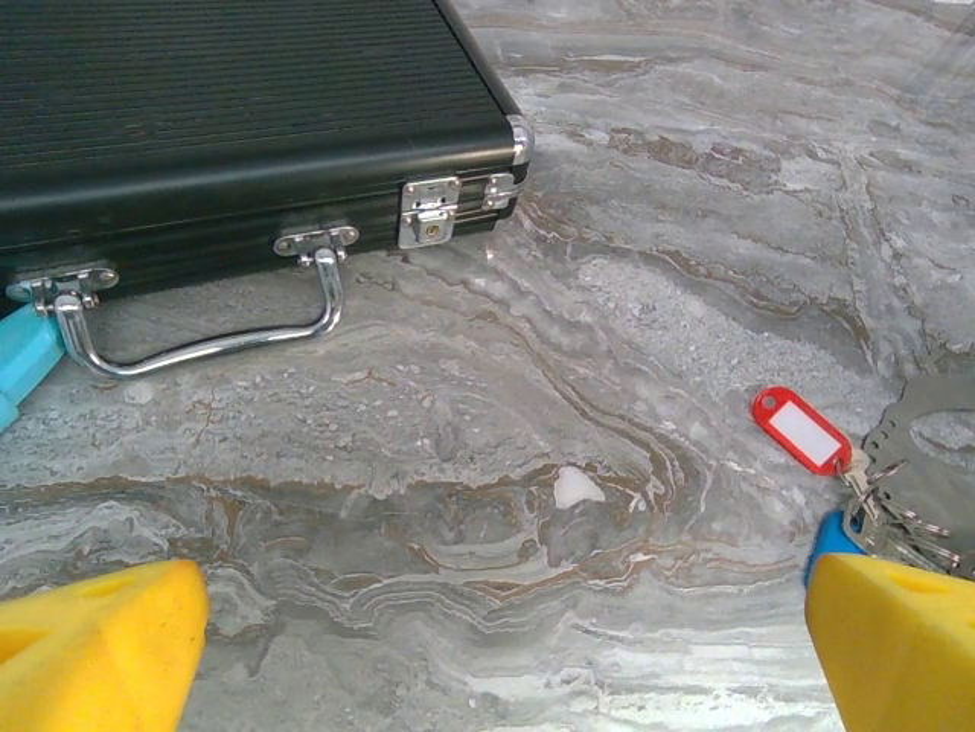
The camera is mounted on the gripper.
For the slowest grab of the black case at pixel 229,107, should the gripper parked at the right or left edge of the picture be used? right
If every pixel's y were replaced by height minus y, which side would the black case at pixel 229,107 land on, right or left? left
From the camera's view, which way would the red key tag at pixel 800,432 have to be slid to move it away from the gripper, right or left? right
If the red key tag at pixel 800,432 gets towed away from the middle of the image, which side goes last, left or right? left
